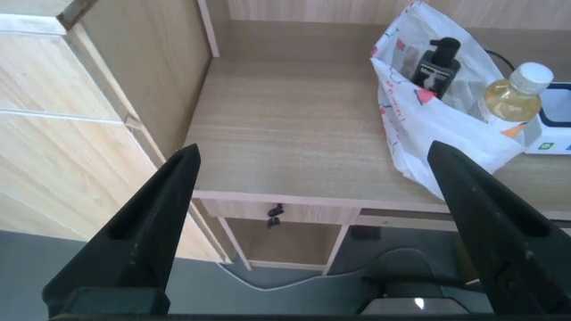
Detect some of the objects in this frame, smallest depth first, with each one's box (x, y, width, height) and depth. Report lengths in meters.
clear bottle with yellow liquid: [468, 62, 85, 76]; 0.377 m
white plastic bag: [371, 2, 153, 197]; 0.435 m
white box: [524, 83, 47, 72]; 0.461 m
black pump bottle: [411, 37, 49, 62]; 0.478 m
wooden cabinet: [0, 0, 571, 273]; 0.571 m

